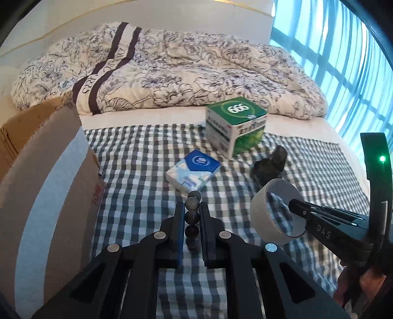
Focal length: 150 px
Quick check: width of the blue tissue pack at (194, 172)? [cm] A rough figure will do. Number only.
5
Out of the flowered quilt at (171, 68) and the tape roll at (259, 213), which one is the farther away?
flowered quilt
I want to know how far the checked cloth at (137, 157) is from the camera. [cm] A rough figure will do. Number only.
25
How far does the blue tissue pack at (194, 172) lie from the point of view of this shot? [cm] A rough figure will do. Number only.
22
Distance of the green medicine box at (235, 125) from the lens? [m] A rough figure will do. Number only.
0.21
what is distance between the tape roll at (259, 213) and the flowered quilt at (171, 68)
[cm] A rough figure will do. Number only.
51
